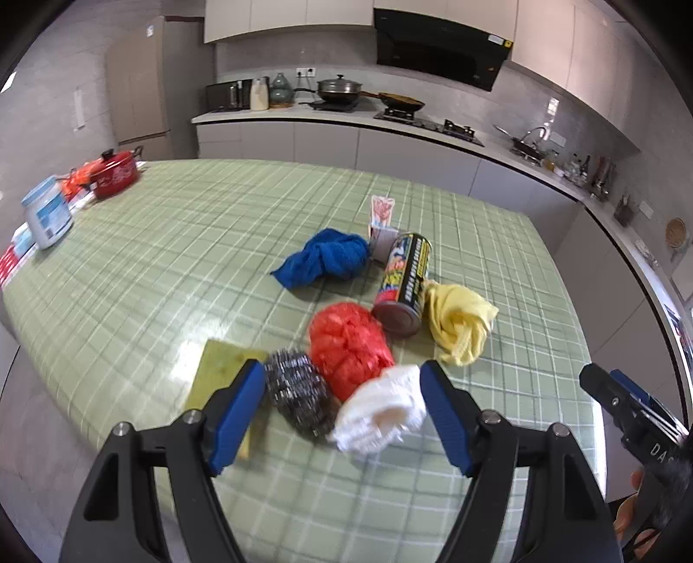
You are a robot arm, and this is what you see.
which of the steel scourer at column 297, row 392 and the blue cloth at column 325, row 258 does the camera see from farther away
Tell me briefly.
The blue cloth.
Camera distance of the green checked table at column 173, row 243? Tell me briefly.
Looks like 35 centimeters.
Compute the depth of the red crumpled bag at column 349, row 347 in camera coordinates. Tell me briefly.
Somewhere near 21 centimeters.
